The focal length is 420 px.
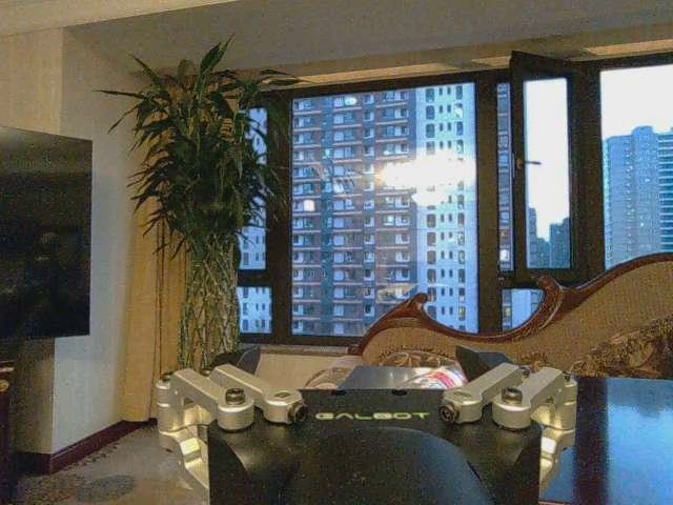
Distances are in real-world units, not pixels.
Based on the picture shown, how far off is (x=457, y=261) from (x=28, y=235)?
200.4 centimetres

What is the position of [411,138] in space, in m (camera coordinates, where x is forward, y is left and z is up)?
(2.382, -0.426, 0.679)

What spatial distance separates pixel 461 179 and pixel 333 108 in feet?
2.787

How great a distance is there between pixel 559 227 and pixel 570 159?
14.55 inches

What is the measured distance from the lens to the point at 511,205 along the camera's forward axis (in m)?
2.231

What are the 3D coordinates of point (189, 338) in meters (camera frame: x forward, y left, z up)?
(1.857, 0.661, -0.366)

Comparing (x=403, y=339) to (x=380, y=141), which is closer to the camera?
(x=403, y=339)

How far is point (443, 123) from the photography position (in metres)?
2.350

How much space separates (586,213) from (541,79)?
0.755 metres

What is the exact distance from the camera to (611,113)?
85.49 inches

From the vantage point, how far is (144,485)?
1690 mm

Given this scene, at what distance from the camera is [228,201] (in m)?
1.785

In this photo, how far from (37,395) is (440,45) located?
2448 mm

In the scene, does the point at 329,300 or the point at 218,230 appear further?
the point at 329,300

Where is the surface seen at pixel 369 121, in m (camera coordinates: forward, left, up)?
(2.422, -0.188, 0.788)

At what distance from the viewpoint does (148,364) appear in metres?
2.185

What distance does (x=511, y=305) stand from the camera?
226.6 cm

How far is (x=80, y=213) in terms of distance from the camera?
1684 millimetres

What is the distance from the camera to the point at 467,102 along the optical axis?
232.5 centimetres

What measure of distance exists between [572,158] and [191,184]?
76.08 inches

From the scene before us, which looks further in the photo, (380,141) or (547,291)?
(380,141)
